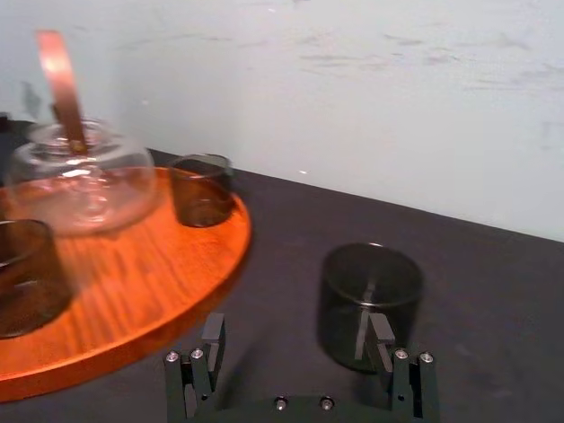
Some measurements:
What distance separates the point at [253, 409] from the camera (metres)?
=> About 0.119m.
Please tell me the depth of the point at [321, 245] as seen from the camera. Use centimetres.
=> About 35.2cm.
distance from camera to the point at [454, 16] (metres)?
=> About 0.340m.
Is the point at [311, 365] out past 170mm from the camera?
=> Yep.
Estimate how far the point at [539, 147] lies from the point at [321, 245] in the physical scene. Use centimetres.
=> About 23.5cm.
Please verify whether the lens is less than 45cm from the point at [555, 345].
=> Yep.
